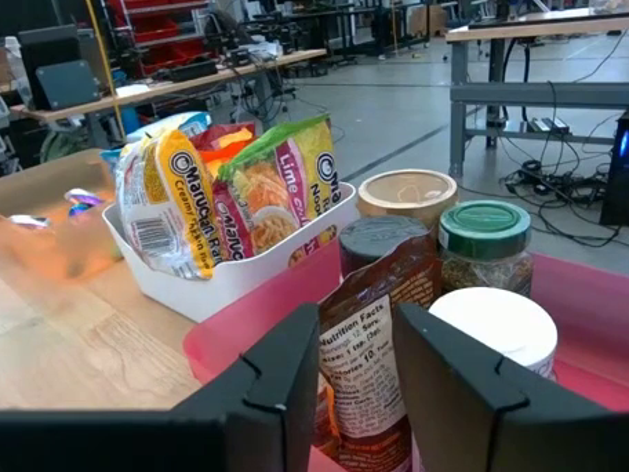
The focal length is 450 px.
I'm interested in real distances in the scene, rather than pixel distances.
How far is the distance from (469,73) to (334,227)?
107.45 inches

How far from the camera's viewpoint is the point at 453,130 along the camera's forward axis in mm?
2697

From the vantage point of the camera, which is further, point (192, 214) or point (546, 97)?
point (546, 97)

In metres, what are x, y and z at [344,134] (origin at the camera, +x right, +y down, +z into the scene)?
(0.250, -0.858, 3.796)

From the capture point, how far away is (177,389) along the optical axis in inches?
11.64

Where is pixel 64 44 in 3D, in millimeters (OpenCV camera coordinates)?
(-1175, -896, 2074)

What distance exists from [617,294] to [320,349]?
18.6cm

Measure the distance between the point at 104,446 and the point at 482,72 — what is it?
3086 millimetres

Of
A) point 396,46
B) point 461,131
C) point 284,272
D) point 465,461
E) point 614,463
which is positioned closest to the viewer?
point 614,463

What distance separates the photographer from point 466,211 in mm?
238

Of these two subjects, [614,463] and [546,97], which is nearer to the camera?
[614,463]

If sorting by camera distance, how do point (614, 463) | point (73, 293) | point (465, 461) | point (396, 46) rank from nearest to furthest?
point (614, 463) → point (465, 461) → point (73, 293) → point (396, 46)

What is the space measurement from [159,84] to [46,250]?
2.280 m

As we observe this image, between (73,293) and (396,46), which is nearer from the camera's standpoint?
(73,293)

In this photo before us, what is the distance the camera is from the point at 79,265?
0.445 m

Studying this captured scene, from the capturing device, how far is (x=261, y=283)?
29.6 cm

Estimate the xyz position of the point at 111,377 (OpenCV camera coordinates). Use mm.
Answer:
(-146, 101, 314)

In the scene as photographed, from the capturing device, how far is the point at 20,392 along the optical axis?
1.021ft

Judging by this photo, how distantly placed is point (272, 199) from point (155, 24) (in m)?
5.648

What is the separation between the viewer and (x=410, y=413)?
0.302ft

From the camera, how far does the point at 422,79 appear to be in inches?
209.53

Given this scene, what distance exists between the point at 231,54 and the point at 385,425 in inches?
116.45

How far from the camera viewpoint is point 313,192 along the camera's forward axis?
33.1cm
